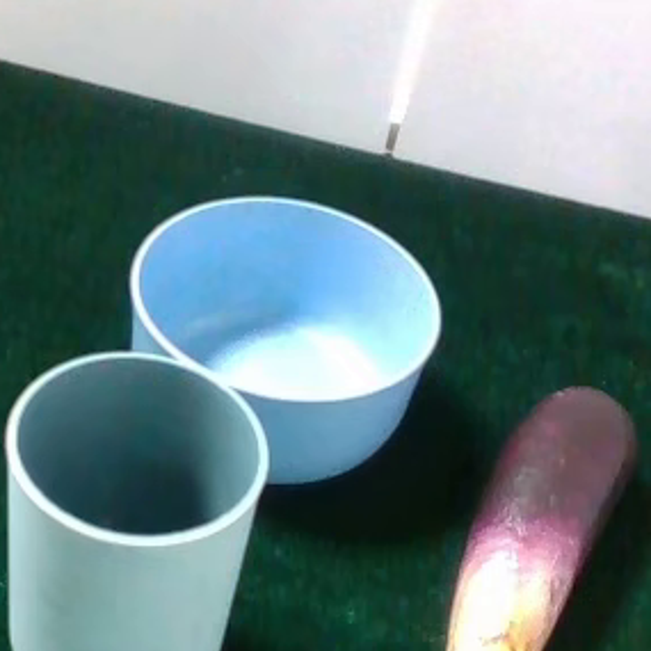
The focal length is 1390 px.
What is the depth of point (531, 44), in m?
0.65
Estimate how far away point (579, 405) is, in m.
0.51
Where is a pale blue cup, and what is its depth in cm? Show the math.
Location: (279, 295)
Opposite edges: (179, 212), (398, 423)
Apparent size = √((398 − 179)² + (423 − 212)²) = 304 px
Real size ≈ 11.6 cm
Depth = focal length × real size ÷ apparent size = 1390 × 11.6 ÷ 304 = 53.0 cm
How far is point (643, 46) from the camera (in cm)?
64.0
